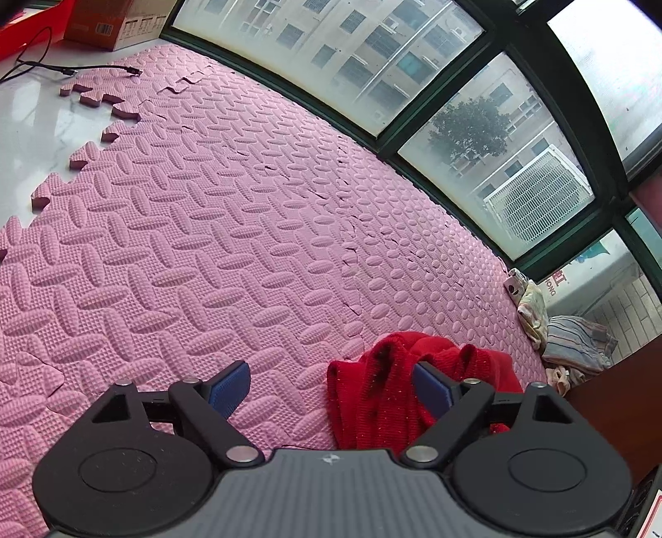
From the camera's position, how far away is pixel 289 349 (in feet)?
0.717

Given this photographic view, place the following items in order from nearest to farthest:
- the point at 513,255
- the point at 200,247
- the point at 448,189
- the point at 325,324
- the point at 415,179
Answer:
the point at 200,247 → the point at 325,324 → the point at 415,179 → the point at 448,189 → the point at 513,255

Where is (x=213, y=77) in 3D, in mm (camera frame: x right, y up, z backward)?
(-198, 355, -390)

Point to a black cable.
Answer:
(62, 68)

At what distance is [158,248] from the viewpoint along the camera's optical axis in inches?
7.62

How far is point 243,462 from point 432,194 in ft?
2.460

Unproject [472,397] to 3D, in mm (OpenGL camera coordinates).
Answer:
(43, -33, -84)

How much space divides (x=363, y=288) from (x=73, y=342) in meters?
0.262

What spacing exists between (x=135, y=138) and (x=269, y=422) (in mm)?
286

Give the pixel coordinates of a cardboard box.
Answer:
[120,20]

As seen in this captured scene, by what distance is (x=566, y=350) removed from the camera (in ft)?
1.862

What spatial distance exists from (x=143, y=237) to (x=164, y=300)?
54 millimetres

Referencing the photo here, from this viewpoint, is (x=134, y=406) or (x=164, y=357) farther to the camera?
(x=164, y=357)

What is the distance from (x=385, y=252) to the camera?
389 millimetres

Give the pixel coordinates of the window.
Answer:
[455,103]

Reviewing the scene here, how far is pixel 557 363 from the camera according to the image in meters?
0.576

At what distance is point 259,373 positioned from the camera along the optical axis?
0.194 metres

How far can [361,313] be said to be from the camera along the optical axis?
0.960 ft

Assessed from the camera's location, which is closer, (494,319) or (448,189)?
(494,319)

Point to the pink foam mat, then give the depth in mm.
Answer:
(206, 215), 239 mm

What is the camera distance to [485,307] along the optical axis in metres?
0.526
